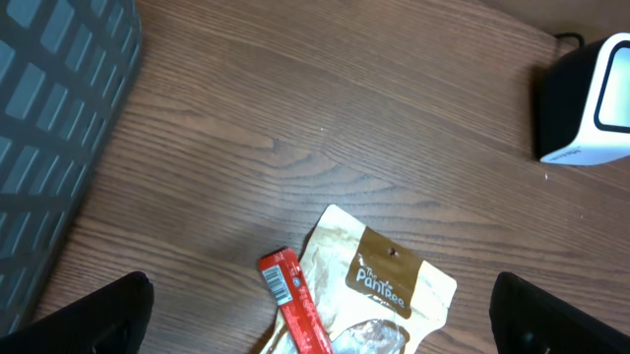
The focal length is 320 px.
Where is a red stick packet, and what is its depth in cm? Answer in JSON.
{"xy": [279, 265], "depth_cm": 28.3}
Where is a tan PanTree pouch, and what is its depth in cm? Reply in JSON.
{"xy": [381, 291], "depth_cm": 28.6}
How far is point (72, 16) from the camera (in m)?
0.165
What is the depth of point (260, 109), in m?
0.312
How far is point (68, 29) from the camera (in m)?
0.165
